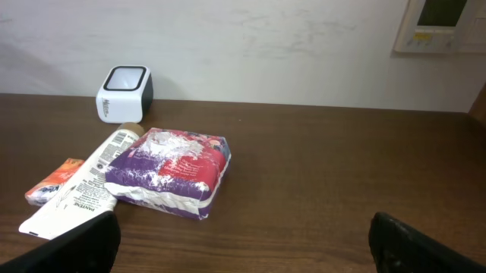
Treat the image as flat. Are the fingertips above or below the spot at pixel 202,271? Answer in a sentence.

In the image, the fingertips are above the spot at pixel 202,271.

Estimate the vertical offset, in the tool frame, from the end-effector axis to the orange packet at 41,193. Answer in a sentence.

For the arm to point straight at the orange packet at 41,193, its up/down shift in the gripper frame is 4.6 in down.

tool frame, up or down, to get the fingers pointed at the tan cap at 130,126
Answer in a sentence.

In the gripper's own frame, pointing straight at the tan cap at 130,126 requires the gripper to move down.

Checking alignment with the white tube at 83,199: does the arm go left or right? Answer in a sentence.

To reach the white tube at 83,199, the hand has to go left.

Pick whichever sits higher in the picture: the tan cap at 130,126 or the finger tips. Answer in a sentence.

In the picture, the tan cap at 130,126 appears higher than the finger tips.

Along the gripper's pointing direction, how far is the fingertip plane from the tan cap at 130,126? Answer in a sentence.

The tan cap at 130,126 lies ahead of the gripper tips, along the gripper axis, by 11.9 in.

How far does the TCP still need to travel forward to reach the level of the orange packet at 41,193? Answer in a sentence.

Counting only the direction the gripper points, the orange packet at 41,193 is ahead of the jaw tips by 6.6 in.

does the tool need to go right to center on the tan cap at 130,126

No.

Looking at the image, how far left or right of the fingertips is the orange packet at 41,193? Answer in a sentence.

I need to move sideways to line up with the orange packet at 41,193, and the move is 9.7 in left.

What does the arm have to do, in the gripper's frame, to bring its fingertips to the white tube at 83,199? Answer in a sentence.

The TCP reaches the white tube at 83,199 after a tool-frame translation of 7.0 in left, 4.3 in down and 5.8 in forward.

